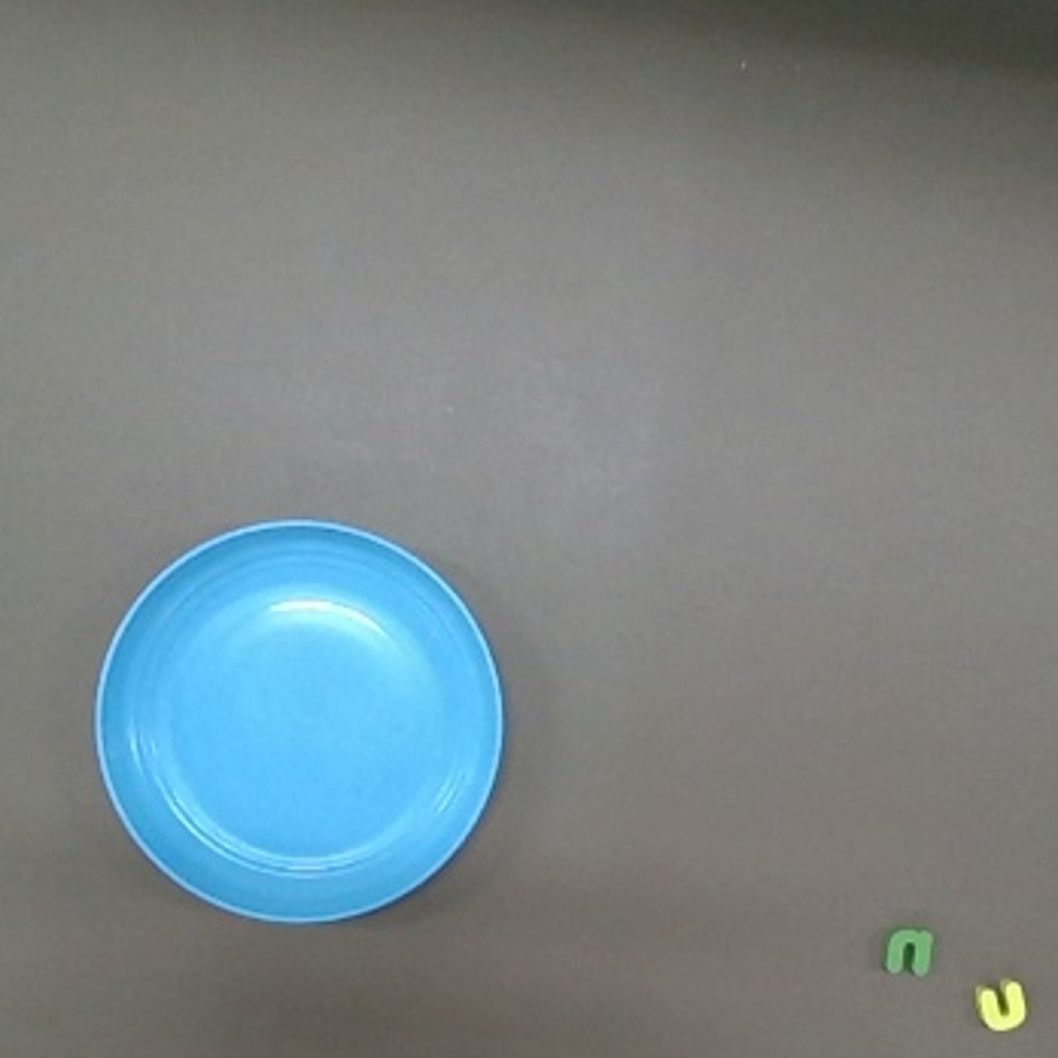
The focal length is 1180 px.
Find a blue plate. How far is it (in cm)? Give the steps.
Location: (302, 719)
Opposite edges: (95, 722), (503, 722)
Apparent span = 503 - 95 = 408 px
Actual span ≈ 20.0 cm
Distance = focal length * actual span / apparent span = 1180 * 20.0 / 408 = 57.8 cm
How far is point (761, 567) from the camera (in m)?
0.611
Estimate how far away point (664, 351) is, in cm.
60.2
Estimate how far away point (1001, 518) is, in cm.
61.6
